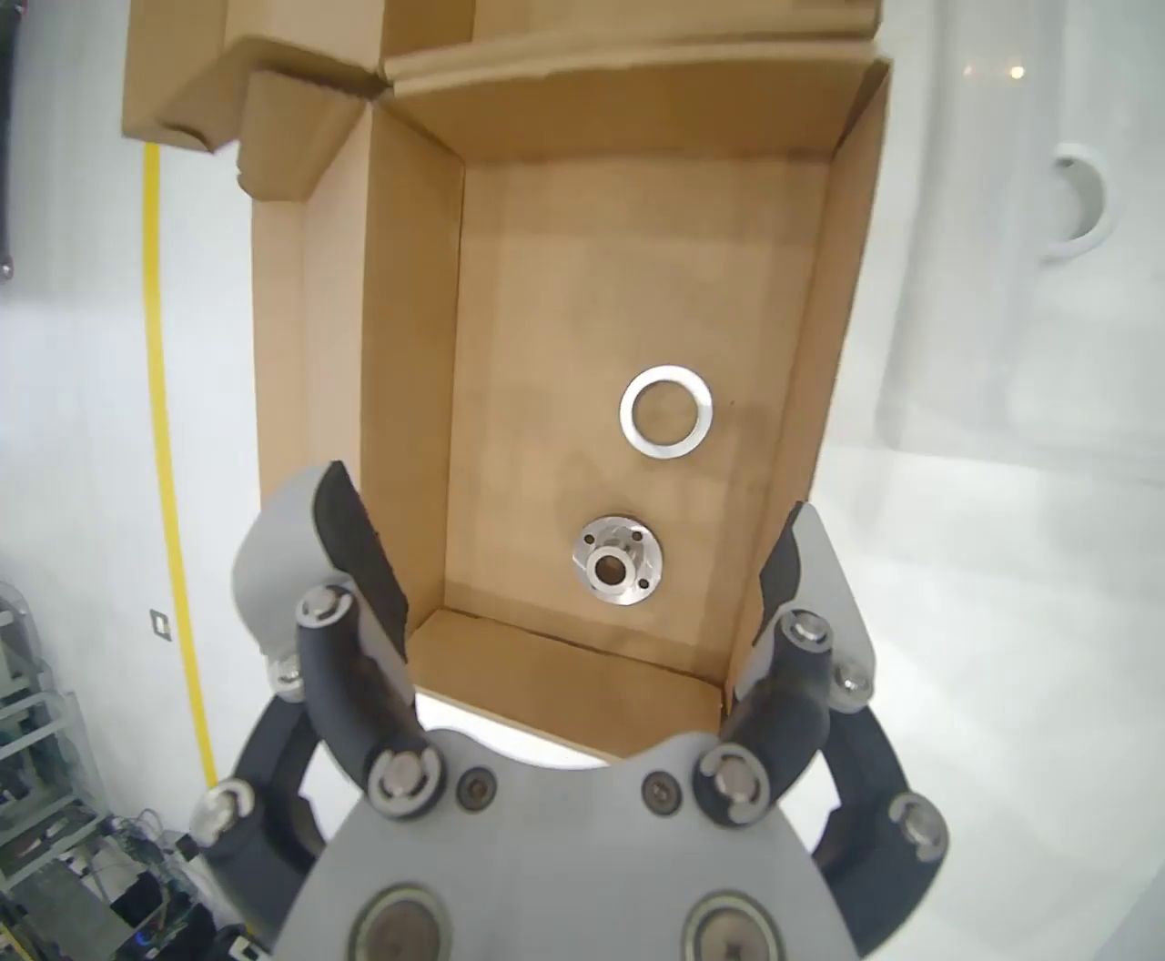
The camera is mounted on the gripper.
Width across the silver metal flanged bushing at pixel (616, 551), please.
6 cm

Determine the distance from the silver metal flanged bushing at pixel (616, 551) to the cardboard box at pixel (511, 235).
20 cm

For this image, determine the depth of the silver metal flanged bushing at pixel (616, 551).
25 cm

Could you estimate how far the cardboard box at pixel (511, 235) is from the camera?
26 cm

